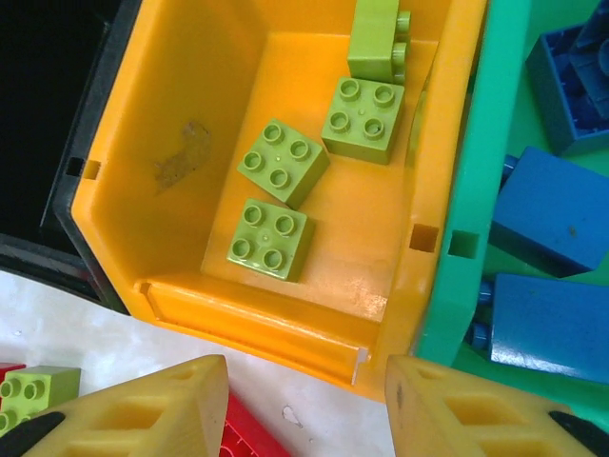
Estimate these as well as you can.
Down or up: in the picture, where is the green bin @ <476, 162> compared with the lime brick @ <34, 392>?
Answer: Up.
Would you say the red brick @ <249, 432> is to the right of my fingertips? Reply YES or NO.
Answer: NO.
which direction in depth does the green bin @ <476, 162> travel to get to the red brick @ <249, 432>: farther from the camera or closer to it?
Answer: Farther.
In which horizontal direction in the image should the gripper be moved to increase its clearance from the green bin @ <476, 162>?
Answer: Left.
